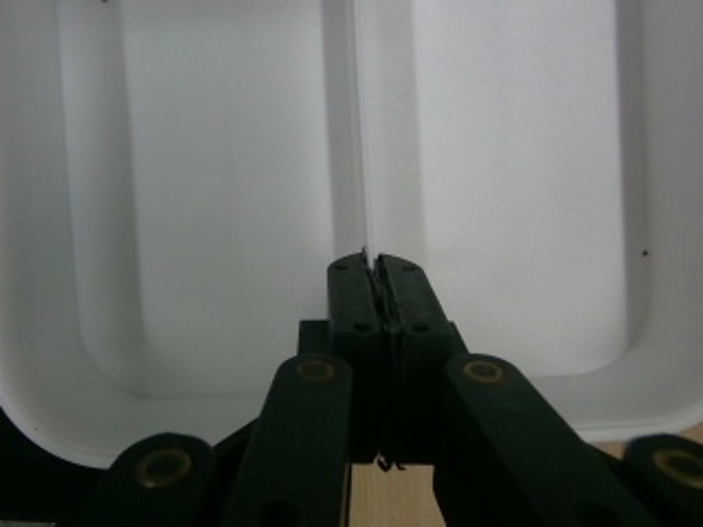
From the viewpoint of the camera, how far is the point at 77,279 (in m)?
0.201

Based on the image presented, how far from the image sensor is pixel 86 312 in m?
0.201

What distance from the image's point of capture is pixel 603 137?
0.205 m

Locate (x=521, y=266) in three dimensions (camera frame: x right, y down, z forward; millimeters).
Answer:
(72, 1, 206)

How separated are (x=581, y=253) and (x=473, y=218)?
0.156 ft

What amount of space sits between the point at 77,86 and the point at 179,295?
0.100m

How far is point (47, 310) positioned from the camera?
18.2 cm

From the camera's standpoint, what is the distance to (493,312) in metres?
0.205

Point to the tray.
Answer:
(9, 363)

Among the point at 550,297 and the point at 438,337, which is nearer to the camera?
the point at 438,337

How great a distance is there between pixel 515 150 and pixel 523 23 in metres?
0.054

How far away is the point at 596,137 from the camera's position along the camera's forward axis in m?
0.205

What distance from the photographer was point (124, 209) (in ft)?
0.661

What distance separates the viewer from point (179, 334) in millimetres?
203

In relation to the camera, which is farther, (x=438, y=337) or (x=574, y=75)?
(x=574, y=75)

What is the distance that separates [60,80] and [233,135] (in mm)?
79

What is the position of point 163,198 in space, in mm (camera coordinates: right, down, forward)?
(-81, -28, 202)

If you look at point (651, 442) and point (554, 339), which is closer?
point (651, 442)
